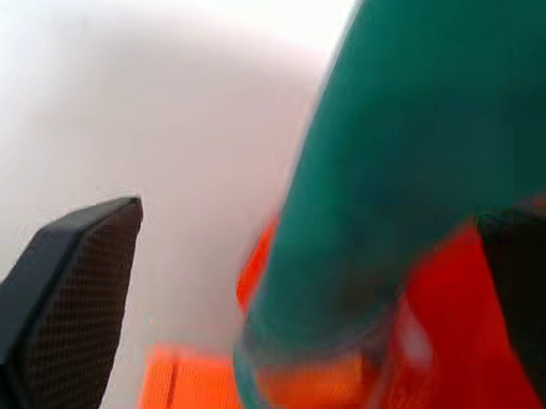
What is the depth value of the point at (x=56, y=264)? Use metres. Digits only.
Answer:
0.068
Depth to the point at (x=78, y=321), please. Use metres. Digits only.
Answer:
0.071
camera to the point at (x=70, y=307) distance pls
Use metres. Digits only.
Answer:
0.068
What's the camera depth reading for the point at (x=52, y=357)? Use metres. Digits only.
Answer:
0.064
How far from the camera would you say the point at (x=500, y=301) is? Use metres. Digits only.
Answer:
0.093
